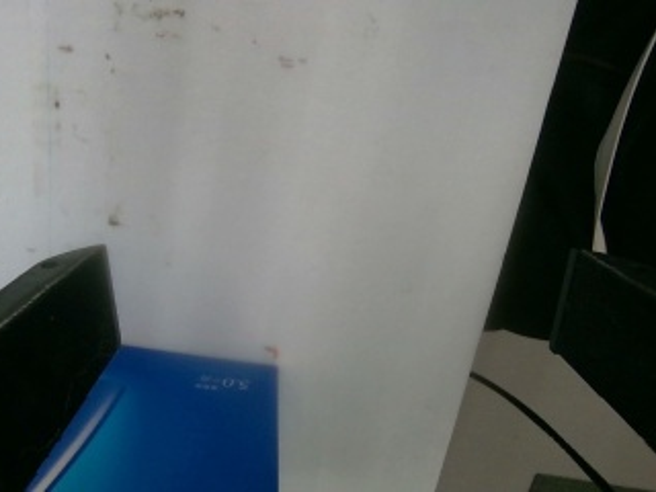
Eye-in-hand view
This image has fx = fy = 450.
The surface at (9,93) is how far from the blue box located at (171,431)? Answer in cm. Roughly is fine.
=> Roughly 21 centimeters.
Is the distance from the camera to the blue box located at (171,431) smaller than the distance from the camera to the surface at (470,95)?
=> Yes.
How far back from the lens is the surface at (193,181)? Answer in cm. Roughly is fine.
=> 27 centimeters from the camera.
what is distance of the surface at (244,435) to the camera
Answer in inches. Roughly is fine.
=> 9 inches, roughly.
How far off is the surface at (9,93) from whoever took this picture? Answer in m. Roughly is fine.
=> It's roughly 0.24 meters from the lens.
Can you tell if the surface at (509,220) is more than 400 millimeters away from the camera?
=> No.
